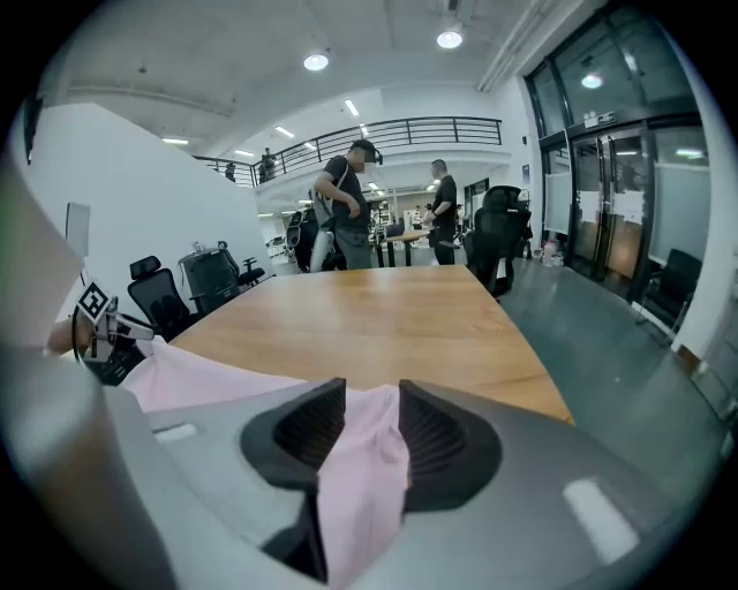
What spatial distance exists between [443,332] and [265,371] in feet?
1.164

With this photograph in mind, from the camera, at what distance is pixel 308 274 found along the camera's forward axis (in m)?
0.853

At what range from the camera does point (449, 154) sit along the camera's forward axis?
357.1 centimetres

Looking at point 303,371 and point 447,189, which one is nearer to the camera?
point 303,371

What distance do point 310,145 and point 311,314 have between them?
19.742ft

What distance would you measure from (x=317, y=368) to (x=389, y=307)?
240mm

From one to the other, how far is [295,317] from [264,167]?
659.8 cm

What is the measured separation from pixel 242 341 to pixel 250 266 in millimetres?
3086

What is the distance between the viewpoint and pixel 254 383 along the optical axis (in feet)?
0.828

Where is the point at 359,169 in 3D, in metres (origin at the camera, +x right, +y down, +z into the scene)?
(-0.091, -1.019, 1.233)

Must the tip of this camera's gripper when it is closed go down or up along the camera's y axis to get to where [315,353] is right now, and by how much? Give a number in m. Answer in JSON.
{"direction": "down", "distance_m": 0.062}

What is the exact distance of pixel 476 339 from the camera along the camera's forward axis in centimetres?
29.5

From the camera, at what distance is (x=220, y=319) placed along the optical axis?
1.673ft

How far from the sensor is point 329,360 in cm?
30.4

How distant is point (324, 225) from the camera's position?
51.06 inches

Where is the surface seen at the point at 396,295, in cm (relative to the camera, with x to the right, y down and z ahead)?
(7.6, 0.2, 51.1)

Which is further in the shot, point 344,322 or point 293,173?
point 293,173

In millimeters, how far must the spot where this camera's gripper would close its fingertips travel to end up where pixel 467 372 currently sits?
214

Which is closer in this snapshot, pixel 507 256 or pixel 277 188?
pixel 507 256

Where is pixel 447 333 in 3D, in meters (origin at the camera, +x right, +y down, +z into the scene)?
(0.155, 0.078, 0.326)

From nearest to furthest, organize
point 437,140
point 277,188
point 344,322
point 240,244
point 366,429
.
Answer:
point 366,429, point 344,322, point 240,244, point 437,140, point 277,188

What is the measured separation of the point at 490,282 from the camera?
1.184 metres

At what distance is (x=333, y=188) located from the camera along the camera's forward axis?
1070mm

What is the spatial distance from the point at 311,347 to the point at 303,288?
383 millimetres

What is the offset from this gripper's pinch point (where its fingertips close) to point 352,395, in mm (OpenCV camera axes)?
(-18, 84, 108)

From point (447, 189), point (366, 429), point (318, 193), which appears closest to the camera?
point (366, 429)

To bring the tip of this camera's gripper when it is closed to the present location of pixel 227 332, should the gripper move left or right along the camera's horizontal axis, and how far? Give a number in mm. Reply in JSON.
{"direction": "left", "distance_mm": 419}
